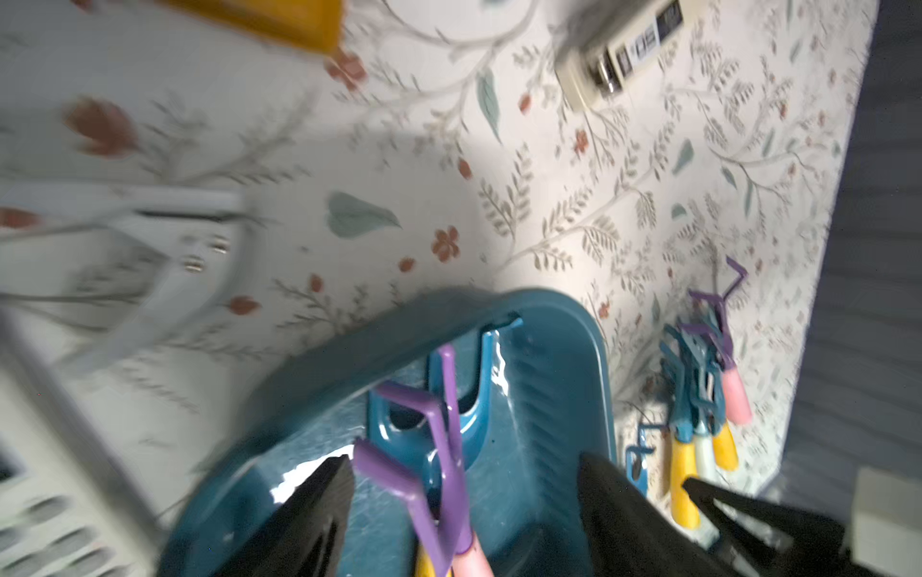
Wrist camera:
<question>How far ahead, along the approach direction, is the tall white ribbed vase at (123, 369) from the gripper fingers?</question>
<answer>No tall white ribbed vase in view, so I can't say.</answer>
<question>Give the pixel coordinates of a blue rake.</question>
<answer>(481, 400)</answer>
